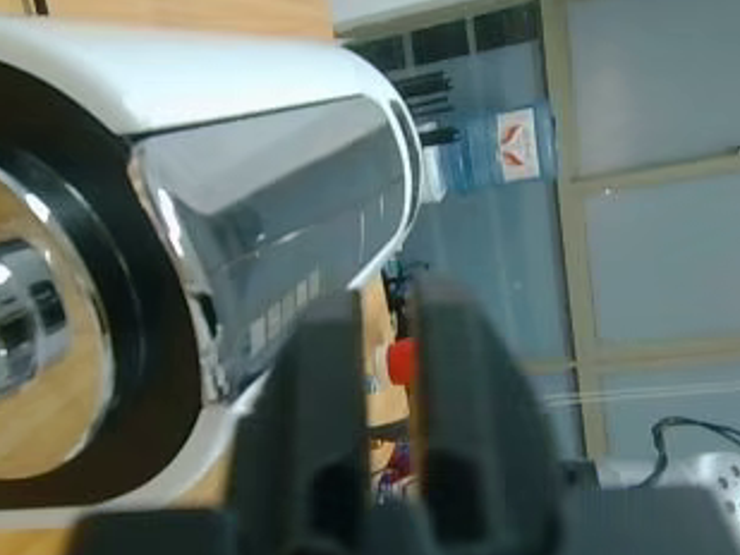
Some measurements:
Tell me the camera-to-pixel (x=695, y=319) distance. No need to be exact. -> roughly 2.3 metres
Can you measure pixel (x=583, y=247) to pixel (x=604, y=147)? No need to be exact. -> roughly 0.3 metres
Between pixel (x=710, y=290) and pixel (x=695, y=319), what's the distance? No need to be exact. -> roughly 0.1 metres
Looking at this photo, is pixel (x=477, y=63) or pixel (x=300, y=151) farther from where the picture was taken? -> pixel (x=477, y=63)
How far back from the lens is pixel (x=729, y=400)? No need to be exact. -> roughly 2.4 metres
